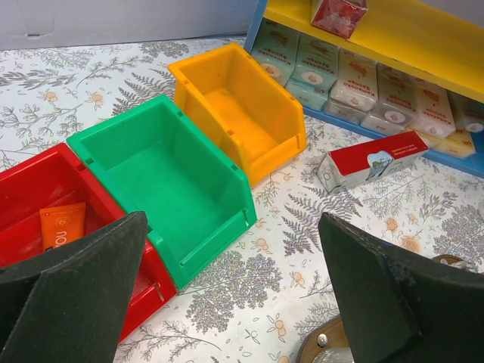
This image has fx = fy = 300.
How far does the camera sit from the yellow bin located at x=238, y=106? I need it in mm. 470 mm.
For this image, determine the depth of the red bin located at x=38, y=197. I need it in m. 0.299 m.
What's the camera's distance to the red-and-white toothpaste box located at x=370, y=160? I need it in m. 0.426 m.
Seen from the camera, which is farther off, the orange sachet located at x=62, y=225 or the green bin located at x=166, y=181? The green bin.
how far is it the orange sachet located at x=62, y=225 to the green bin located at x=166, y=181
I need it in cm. 12.5 cm.
